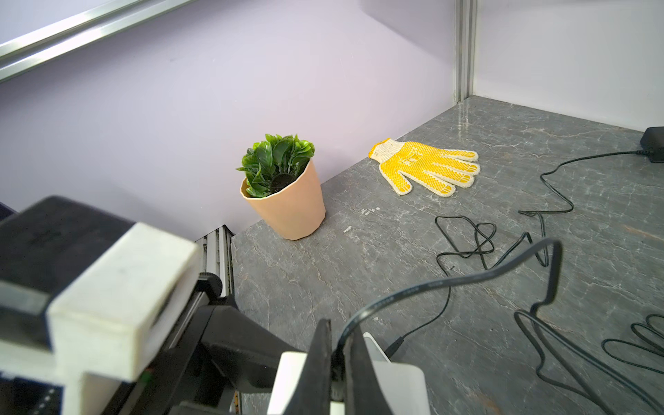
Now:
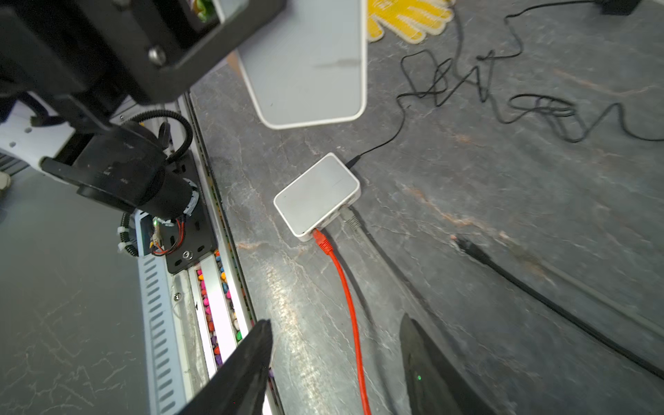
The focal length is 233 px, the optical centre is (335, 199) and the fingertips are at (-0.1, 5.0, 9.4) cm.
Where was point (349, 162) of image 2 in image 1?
[390, 346]
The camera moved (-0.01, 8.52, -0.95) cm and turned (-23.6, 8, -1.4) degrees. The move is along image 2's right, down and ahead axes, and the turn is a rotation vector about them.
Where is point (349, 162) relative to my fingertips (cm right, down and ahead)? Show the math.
Same point in image 1: (390, 346)
Lens distortion: small, but non-square pixels can throw off triangulation
Depth by eye ≈ 32.2 cm
Right of the camera ≈ 1.9 cm
Down from the camera ≈ -4.8 cm
Offset = (right, down, depth) - fingertips = (1.9, -4.8, 32.2) - (-0.1, 5.0, 9.4) = (2.0, -9.8, 22.8) cm
Would closing now pinch that exact spot? no
